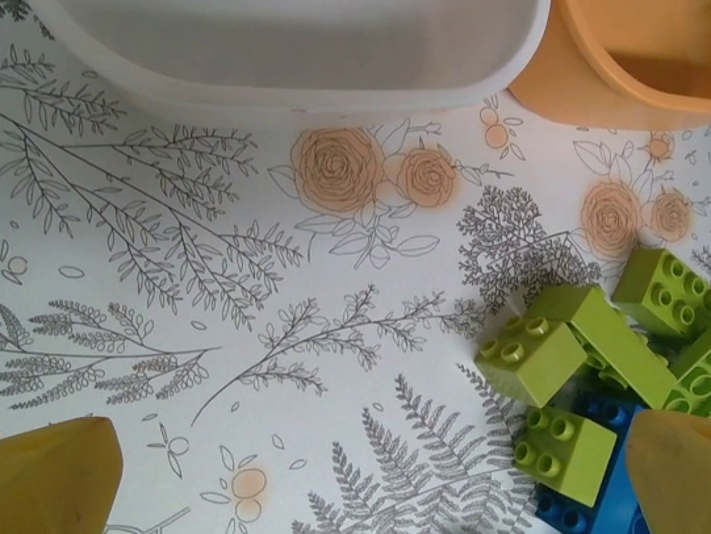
Let me check the distance from the point at column 440, row 104 to the point at column 446, row 180. Answer in inches.
Answer:
3
Find the distance between the point at column 230, row 30 and the camera. Answer in inches.
Answer:
8
Work out how far the point at column 511, row 438 is from the camera's viewpoint. Answer in inches.
Answer:
9
As seen in the photo, which lies farther from the camera: the point at column 617, row 128 or the point at column 440, row 104?
Answer:
point at column 617, row 128
In the actual world, the point at column 139, row 128 is how far from the point at column 230, row 30 (inches)?
Answer:
2
Tell me the distance between the camera and the point at column 139, row 128. Answer in inches.
Answer:
7
What is the distance between the camera and the point at column 623, row 226 (inches)?
Answer:
10
How far is the point at column 617, row 128 to the point at column 623, row 226 (inches)?
Answer:
2
